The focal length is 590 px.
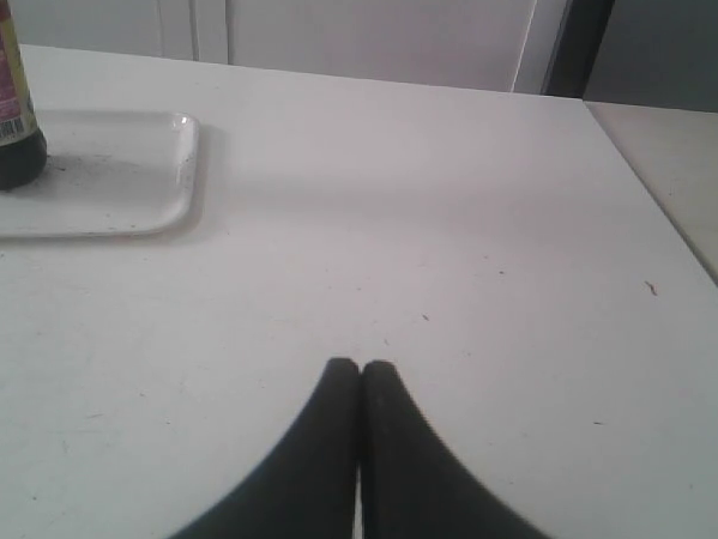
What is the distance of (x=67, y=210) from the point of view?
0.422 metres

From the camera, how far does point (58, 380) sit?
0.307 m

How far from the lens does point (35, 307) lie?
1.136 feet

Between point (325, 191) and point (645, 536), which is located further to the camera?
point (325, 191)

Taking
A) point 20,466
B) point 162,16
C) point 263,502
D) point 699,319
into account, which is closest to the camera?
point 263,502

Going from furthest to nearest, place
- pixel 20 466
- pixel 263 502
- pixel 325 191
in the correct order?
1. pixel 325 191
2. pixel 20 466
3. pixel 263 502

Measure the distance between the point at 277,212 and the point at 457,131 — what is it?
23.8 centimetres

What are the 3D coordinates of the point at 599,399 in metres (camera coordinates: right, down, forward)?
(0.134, 0.072, 0.333)

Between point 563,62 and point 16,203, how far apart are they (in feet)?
2.859

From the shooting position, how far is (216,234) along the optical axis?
1.370 ft

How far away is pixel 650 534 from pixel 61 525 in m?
0.256

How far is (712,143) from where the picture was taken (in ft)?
2.091

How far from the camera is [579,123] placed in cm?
63.7

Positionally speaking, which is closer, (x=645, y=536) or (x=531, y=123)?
(x=645, y=536)

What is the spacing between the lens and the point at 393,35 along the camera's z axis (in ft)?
2.874

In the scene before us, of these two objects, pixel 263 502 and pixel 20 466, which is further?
pixel 20 466

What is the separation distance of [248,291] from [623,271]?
268mm

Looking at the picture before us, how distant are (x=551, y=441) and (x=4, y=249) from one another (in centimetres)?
35.0

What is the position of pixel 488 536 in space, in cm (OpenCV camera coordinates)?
(1.4, 2.8, 6.4)

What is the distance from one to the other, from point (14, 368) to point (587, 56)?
0.981 meters

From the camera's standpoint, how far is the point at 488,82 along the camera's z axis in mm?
948

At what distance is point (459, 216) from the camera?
466mm

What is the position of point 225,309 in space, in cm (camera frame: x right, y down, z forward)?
(-8.1, 2.4, 36.0)
